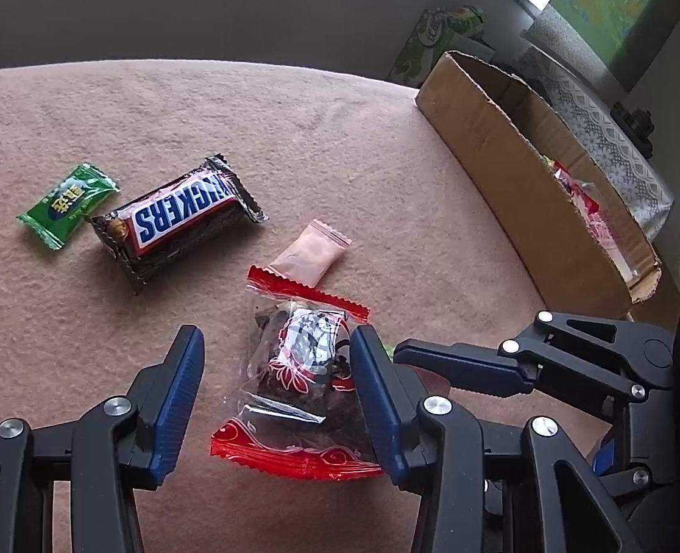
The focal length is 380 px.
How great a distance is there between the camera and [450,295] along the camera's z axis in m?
0.207

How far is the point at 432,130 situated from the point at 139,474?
0.324 meters

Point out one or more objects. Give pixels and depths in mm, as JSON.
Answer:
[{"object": "green candy", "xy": [68, 205], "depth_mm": 125}, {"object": "pink sachet", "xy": [312, 253], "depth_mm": 171}, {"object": "open cardboard box", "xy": [515, 162], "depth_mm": 242}]

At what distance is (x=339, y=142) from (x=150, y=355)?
17.8 cm

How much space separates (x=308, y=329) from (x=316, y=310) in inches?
0.43

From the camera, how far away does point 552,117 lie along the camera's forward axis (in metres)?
0.350

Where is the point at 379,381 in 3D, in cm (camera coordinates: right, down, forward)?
(1.1, 2.7, 9.5)

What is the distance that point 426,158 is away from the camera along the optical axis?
0.274m

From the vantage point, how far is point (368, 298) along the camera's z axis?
180 millimetres

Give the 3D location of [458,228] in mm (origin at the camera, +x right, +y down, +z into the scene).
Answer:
(81, -30, 245)

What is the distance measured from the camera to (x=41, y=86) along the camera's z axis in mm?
150

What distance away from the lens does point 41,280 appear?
0.111 metres

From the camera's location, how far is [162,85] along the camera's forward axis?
0.193 meters

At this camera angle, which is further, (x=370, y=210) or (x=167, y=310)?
(x=370, y=210)

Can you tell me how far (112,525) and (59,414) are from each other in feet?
0.248

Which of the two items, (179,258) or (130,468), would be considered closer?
(130,468)

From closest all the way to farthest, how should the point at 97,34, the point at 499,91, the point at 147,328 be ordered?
the point at 147,328
the point at 499,91
the point at 97,34

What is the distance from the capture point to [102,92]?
0.170 metres
